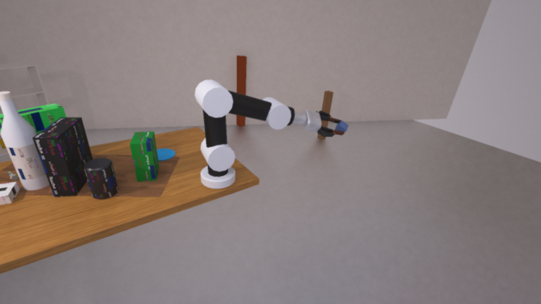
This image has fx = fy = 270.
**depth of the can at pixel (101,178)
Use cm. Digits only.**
80

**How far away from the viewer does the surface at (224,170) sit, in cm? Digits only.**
91

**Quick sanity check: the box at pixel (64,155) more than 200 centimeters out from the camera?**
no

